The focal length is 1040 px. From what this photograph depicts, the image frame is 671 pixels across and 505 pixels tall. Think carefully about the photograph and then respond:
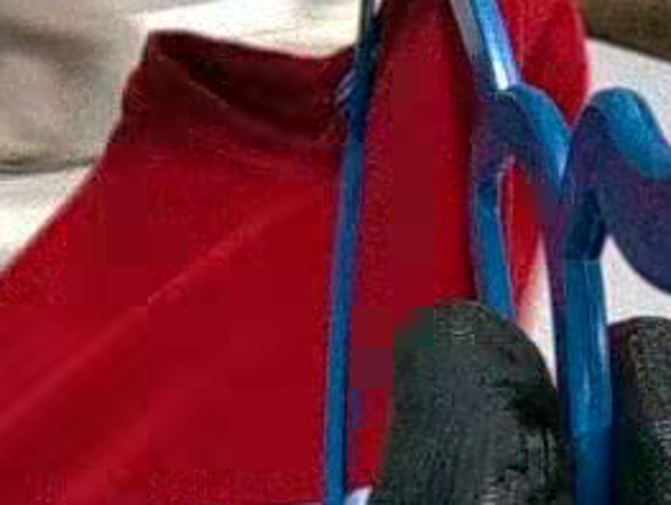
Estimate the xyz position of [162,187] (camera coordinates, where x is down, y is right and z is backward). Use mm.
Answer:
(-15, -39, -242)

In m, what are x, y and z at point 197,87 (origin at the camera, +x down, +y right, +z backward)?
(-0.038, -0.031, -0.245)

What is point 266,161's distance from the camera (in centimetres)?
23.7

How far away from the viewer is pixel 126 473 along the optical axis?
205mm

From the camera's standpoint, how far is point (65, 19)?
1.634ft

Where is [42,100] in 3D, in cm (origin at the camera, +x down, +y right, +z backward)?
(-7.4, -14.3, -53.3)

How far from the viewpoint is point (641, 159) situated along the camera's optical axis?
6.7 centimetres

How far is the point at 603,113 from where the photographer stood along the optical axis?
0.08 meters

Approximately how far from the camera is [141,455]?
20.4cm

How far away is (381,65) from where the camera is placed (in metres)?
0.18

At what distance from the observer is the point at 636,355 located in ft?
0.26

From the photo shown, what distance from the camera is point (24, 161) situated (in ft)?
1.77
